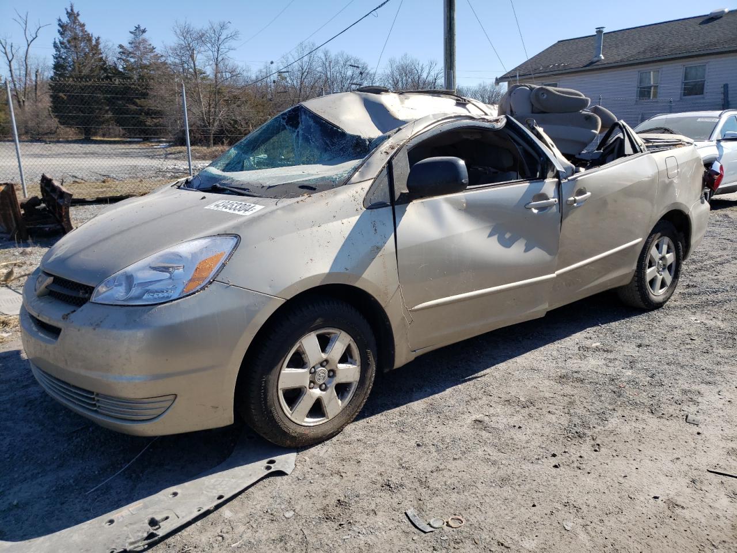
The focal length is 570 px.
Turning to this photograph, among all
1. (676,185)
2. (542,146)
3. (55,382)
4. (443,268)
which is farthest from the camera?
(676,185)

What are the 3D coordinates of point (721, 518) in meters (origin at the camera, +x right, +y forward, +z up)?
(1.45, 2.34, -0.99)

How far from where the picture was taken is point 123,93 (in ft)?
49.6

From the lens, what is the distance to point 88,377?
98.0 inches

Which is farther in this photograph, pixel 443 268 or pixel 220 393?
pixel 443 268

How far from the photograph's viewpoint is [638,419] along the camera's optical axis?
3141 mm

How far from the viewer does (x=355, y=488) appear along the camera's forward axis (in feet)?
8.48

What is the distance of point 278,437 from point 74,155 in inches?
651

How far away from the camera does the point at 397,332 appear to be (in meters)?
3.12

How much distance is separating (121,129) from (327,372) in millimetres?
14306

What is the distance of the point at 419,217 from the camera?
3146 mm

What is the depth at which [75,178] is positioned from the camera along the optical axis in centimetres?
1454

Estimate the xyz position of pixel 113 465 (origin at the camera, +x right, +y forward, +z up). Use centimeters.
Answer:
(-126, 281, -93)

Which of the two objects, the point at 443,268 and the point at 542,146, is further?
the point at 542,146

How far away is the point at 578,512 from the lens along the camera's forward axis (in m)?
2.38

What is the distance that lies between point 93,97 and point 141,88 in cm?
289

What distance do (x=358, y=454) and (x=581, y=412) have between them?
1318 millimetres

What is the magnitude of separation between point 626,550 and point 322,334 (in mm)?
1578

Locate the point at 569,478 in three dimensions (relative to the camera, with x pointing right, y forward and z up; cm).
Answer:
(93, 262, -93)

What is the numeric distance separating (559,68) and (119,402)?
30415 millimetres

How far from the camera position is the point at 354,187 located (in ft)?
9.91

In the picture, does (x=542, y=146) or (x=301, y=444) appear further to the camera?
(x=542, y=146)

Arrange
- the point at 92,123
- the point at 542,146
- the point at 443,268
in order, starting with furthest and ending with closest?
the point at 92,123
the point at 542,146
the point at 443,268
